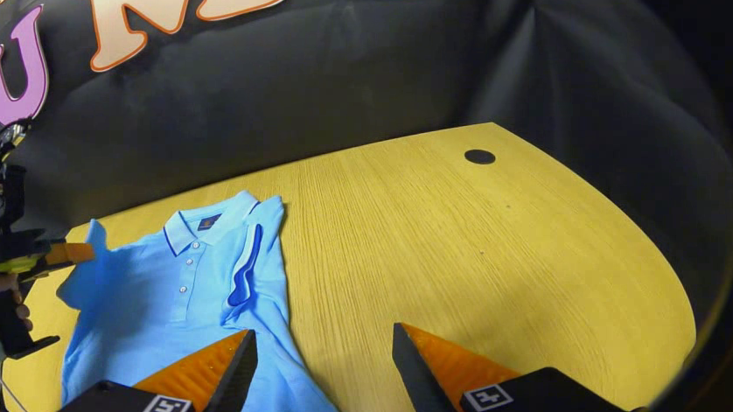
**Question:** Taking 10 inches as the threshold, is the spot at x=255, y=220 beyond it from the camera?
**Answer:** yes

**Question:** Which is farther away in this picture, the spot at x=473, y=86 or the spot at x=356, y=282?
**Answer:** the spot at x=473, y=86

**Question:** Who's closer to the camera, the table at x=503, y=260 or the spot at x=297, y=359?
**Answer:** the spot at x=297, y=359

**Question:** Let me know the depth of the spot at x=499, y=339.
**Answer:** 7.8 inches

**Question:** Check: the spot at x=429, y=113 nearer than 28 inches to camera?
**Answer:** yes

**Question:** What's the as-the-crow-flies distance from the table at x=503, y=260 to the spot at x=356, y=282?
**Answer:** 6.3 inches

